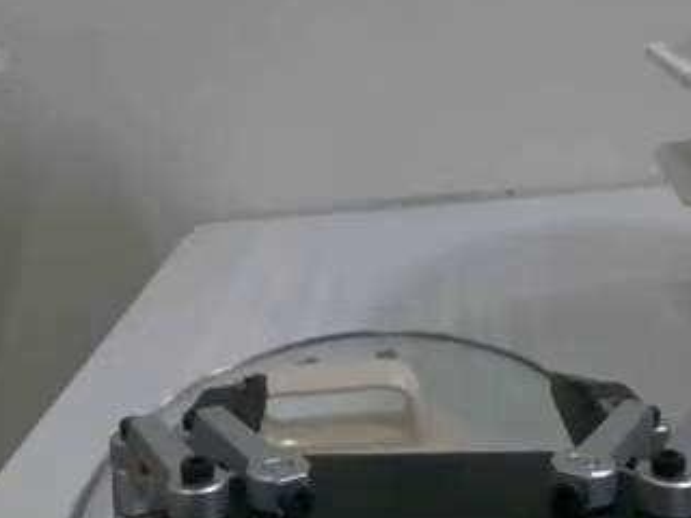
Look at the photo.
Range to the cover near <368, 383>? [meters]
0.340
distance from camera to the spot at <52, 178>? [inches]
30.0
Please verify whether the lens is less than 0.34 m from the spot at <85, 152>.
nope
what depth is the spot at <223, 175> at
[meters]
0.741
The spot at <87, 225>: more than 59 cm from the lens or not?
yep
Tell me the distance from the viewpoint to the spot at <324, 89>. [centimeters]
69.1
